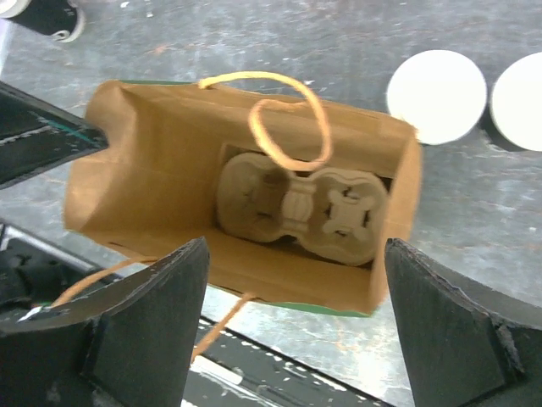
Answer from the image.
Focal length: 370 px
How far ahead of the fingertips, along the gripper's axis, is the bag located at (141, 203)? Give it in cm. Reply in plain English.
The along-axis distance from the fingertips to the bag located at (141, 203) works out to 11.0 cm.
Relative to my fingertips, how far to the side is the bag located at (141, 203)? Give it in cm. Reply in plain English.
The left/right gap between the gripper fingers and the bag located at (141, 203) measures 12.9 cm to the left.
